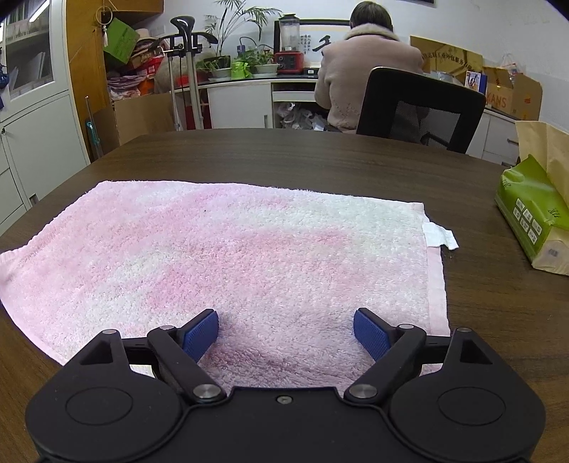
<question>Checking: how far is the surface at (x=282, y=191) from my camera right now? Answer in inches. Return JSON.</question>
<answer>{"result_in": 11.5}</answer>
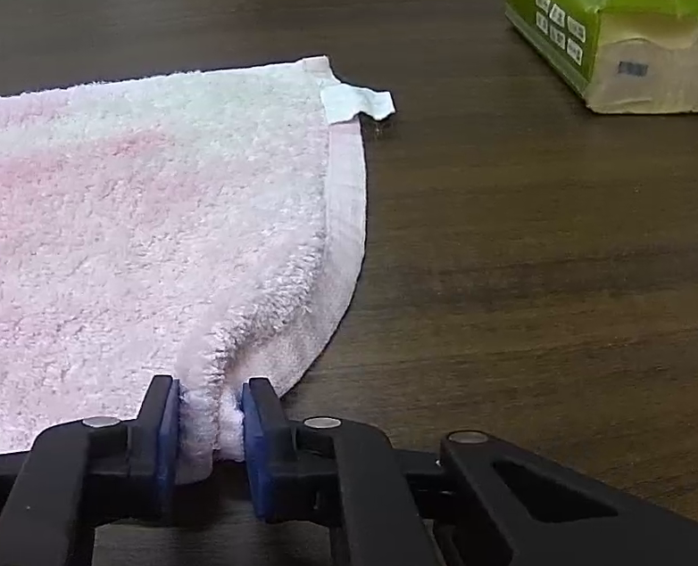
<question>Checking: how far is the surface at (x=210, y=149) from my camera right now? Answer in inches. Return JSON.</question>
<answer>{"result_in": 11.1}</answer>
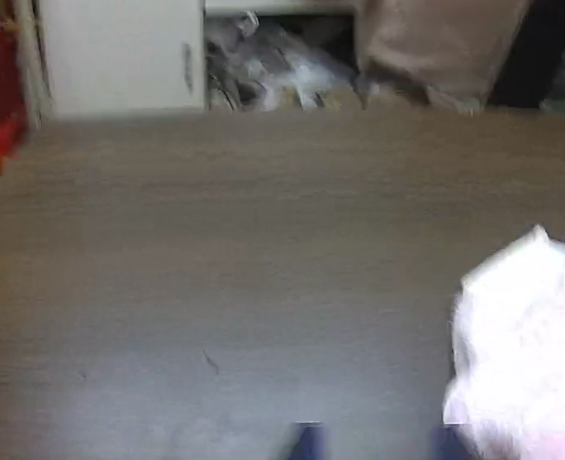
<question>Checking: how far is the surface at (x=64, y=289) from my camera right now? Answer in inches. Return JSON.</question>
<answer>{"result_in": 13.6}</answer>
